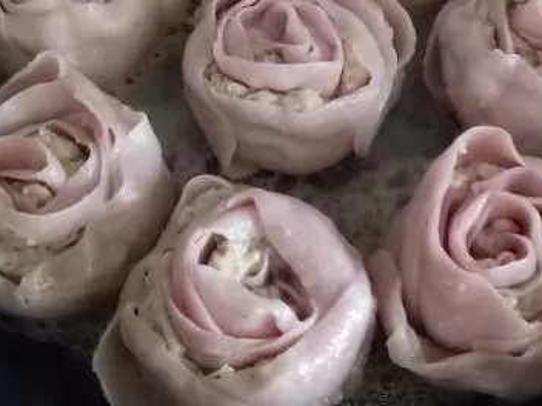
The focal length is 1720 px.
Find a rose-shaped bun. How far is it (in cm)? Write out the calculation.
Location: (239, 317)
Edge pixels: (110, 400), (347, 246)
Size in the image = sqrt((347 - 110)^2 + (400 - 246)^2) = 283 px
Actual size: about 8.5 cm
Distance from the camera = focal length * actual size / size in the image = 1720 * 8.5 / 283 = 51.7 cm
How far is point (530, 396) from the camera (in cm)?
52.4
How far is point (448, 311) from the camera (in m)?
0.52
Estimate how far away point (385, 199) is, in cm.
59.7
